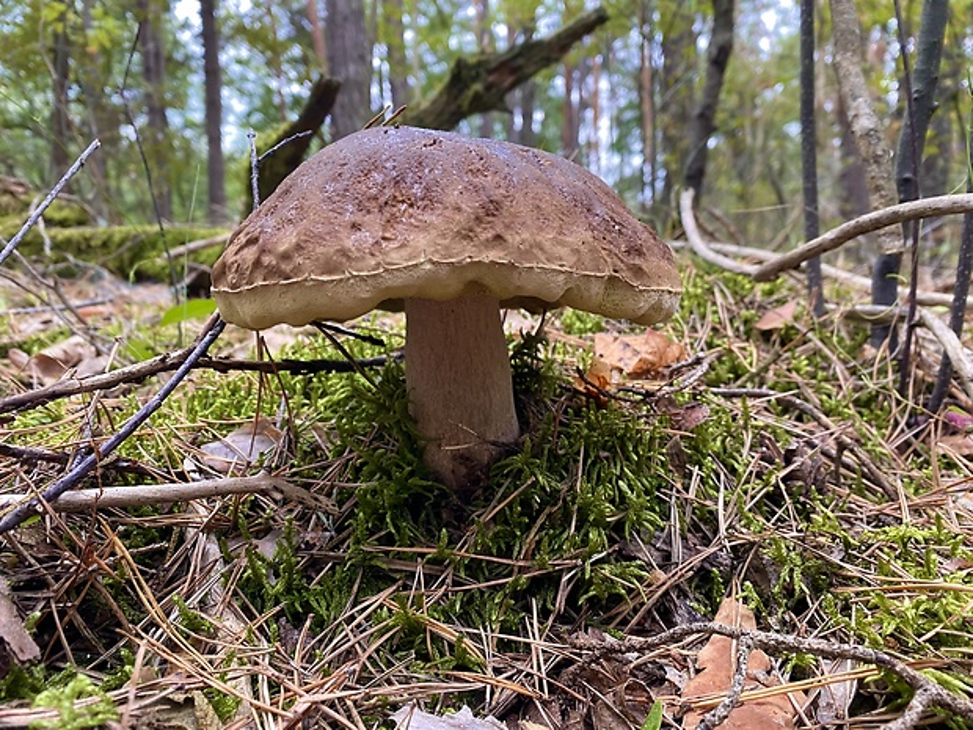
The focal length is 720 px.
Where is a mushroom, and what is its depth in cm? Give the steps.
Position in the image: (444, 266)
Opposite edges: (228, 247), (680, 288)
Apparent size = √((680 - 228)² + (288 - 247)²) = 454 px
Actual size ≈ 13.5 cm
Distance = focal length × actual size / apparent size = 720 × 13.5 / 454 = 21.4 cm
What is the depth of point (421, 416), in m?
0.262
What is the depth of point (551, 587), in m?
0.238
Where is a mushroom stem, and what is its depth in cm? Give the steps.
Position in the image: (459, 385)
Opposite edges: (449, 302), (471, 487)
Apparent size = √((471 - 449)² + (487 - 302)²) = 186 px
Actual size ≈ 6.6 cm
Distance = focal length × actual size / apparent size = 720 × 6.6 / 186 = 25.5 cm
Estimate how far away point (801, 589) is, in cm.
23.6
